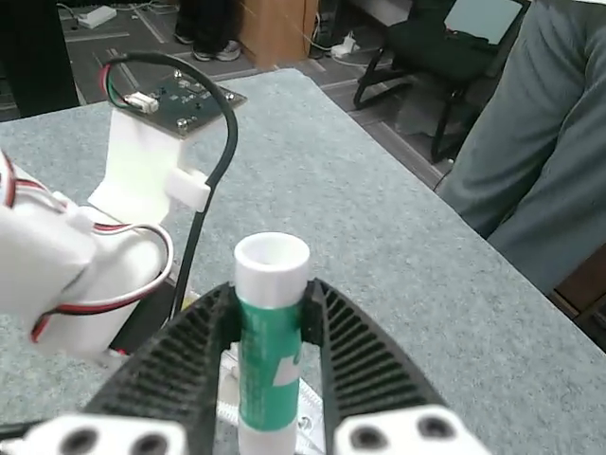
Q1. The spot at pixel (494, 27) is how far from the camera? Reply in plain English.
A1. 1.34 metres or so.

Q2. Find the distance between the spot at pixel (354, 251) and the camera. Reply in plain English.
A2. 0.48 metres.

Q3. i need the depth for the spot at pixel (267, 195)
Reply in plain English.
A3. It's roughly 0.51 metres from the lens.

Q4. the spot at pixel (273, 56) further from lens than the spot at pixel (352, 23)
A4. no

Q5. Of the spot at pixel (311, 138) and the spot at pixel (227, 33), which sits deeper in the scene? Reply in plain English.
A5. I think the spot at pixel (227, 33).

